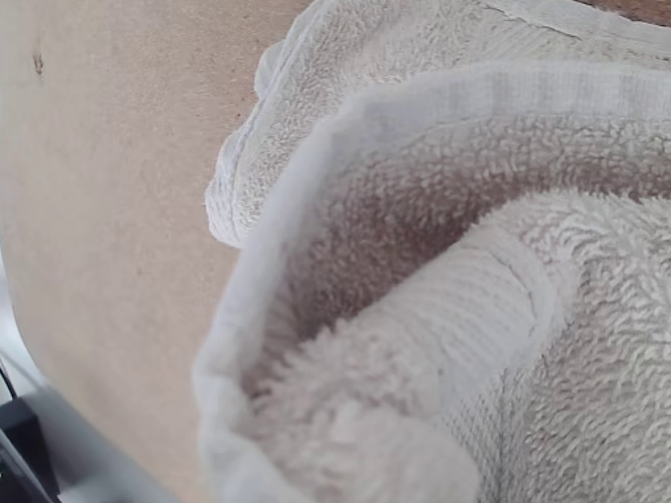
- please estimate depth for point [152, 318]
(Unit: centimetres)
- 36.6 cm.
- please estimate depth for point [182, 441]
(Unit: centimetres)
- 38.3 cm.
- please estimate depth for point [118, 102]
(Unit: centimetres)
- 33.4 cm.
- please estimate depth for point [304, 74]
(Unit: centimetres)
- 21.9 cm.
- please estimate depth for point [53, 281]
(Unit: centimetres)
- 46.4 cm.
- please estimate depth for point [654, 99]
(Unit: centimetres)
- 14.3 cm.
